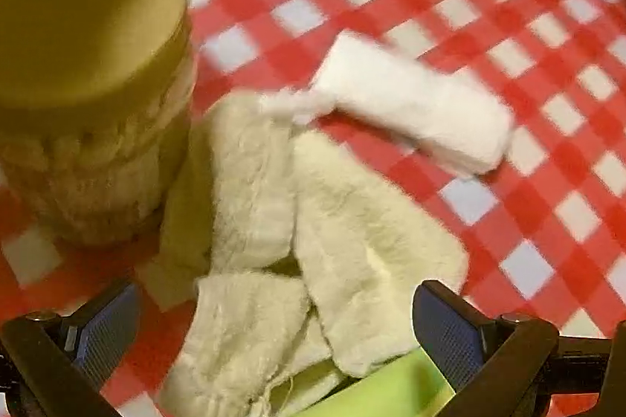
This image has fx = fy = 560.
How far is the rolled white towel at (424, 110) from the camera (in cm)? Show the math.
Physical size ≈ 12.0 cm
Endpoints: (314, 75), (511, 139)
Size in the image = √((511 − 314)² + (139 − 75)²) = 207 px
Distance from the camera = focal length × physical size ÷ size in the image = 560 × 12.0 ÷ 207 = 32.5 cm
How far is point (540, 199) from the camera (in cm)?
30.5
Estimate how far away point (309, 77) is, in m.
0.325
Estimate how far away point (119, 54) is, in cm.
17.2
